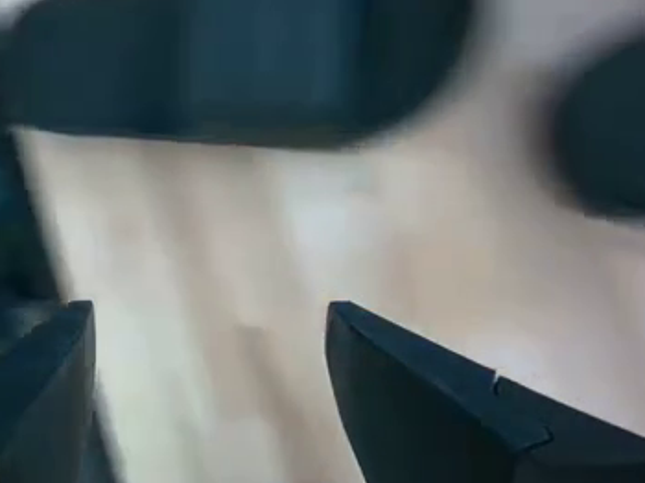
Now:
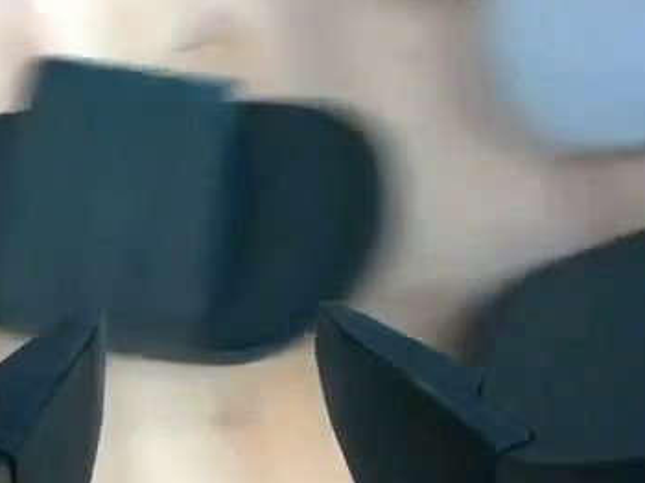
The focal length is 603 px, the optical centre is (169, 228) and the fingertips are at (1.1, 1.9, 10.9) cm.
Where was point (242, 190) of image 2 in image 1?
[369, 3]
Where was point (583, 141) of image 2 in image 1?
out of view
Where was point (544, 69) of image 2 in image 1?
out of view
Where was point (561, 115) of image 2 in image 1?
out of view
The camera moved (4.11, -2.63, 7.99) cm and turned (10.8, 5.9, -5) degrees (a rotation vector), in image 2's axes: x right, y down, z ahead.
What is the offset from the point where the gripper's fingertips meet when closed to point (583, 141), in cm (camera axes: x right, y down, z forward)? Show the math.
Same point in image 1: out of view, so can't triangulate
Depth by eye: about 18.3 cm
Right of the camera = (x - centre x) * depth / focal length = (583 - 169) * 18.3 / 603 = 12.6 cm
Down from the camera = (y - centre y) * depth / focal length = (141 - 228) * 18.3 / 603 = -2.6 cm
Offset = (right, down, depth) - fingertips = (12.6, -2.6, 18.3) - (1.1, 1.9, 10.9) = (11.5, -4.5, 7.4) cm
Between the fingers? no
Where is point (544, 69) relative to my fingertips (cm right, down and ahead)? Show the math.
Same point in image 1: out of view, so can't triangulate
Depth by eye: about 18.7 cm
Right of the camera: about 11.8 cm
Down from the camera: about -5.0 cm
Offset = (right, down, depth) - fingertips = (11.8, -5.0, 18.7) - (1.1, 1.9, 10.9) = (10.7, -6.9, 7.8) cm
Between the fingers? no
